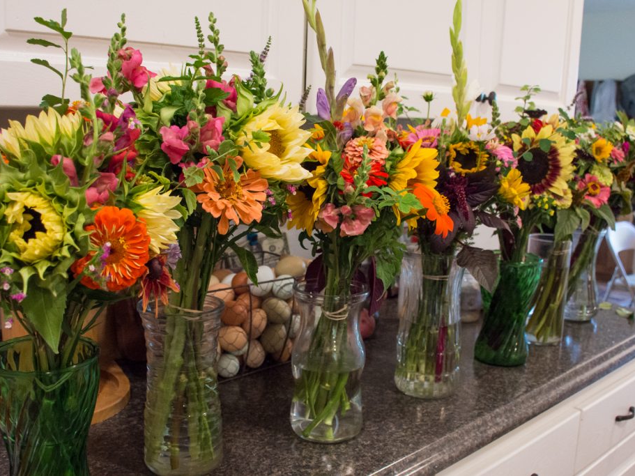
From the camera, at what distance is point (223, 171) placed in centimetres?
63

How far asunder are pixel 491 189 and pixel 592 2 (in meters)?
5.48

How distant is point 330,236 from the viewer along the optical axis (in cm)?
85

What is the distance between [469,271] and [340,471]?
15.6 inches

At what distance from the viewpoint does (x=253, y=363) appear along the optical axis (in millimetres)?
1139

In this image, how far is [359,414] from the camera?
915mm

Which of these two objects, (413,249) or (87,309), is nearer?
(87,309)

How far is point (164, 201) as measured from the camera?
54 centimetres

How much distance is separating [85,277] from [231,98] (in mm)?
237

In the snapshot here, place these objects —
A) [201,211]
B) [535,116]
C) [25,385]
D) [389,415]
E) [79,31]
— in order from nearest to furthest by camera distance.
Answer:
[25,385]
[201,211]
[79,31]
[389,415]
[535,116]

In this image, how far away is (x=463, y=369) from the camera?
3.95 ft

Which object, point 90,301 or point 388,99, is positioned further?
point 388,99

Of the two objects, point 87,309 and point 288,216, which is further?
point 288,216

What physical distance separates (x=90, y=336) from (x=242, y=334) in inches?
9.9

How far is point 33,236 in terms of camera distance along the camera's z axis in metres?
0.50

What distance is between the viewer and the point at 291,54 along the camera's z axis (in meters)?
1.07

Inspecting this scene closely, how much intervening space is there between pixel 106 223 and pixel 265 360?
723 millimetres

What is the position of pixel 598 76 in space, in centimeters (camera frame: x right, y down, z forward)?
(272, -156, 613)

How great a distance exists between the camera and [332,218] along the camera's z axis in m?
0.76

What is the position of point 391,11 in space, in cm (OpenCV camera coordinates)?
(14, -43, 121)

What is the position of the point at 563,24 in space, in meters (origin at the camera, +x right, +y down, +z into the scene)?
(0.64, -0.56, 1.65)

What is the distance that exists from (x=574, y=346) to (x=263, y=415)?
2.38 feet

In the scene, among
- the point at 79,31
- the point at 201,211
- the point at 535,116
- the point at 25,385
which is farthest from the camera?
the point at 535,116
